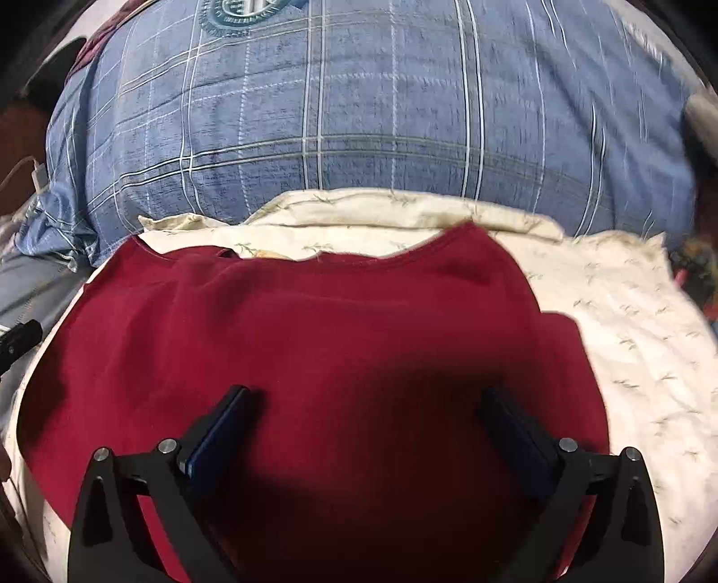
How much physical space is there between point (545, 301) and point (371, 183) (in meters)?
0.188

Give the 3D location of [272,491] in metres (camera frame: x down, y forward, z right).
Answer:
(0.066, 0.081, -0.033)

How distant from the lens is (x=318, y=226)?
0.254 m

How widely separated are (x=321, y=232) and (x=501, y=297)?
0.553ft

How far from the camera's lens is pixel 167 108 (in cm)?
20.8

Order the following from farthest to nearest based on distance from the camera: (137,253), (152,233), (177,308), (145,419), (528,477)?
(152,233), (137,253), (177,308), (145,419), (528,477)

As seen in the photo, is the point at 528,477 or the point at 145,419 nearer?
the point at 528,477

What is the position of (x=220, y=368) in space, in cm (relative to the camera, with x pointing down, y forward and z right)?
(2.9, 11.8, -6.8)

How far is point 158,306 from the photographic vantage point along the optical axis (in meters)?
0.143

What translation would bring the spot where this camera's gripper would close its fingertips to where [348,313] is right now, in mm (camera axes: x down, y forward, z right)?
(-34, 5, -8)

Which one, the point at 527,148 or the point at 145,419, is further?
the point at 527,148

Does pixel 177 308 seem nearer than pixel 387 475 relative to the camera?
No

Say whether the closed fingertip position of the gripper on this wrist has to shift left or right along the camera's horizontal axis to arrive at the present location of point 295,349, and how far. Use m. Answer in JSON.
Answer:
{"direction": "left", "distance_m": 0.032}

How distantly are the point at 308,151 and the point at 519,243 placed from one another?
222 millimetres

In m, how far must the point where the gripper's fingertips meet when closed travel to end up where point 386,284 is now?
0.064

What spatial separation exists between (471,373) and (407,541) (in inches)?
2.95

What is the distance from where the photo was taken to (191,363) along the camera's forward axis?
0.119 meters

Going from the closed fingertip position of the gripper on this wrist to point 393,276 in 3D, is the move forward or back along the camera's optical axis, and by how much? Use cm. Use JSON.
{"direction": "forward", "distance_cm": 4.4}

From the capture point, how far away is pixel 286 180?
0.253 meters

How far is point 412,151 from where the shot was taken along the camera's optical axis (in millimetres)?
232

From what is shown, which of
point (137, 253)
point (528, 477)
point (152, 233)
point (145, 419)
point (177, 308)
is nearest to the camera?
point (528, 477)

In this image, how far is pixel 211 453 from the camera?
0.072m

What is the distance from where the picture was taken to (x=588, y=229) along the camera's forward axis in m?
0.240

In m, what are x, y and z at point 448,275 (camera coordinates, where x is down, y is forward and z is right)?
(-0.020, 0.166, 0.052)

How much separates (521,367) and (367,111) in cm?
25.0

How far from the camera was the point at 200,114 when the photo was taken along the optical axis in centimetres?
21.6

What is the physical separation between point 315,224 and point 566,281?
23.3 centimetres
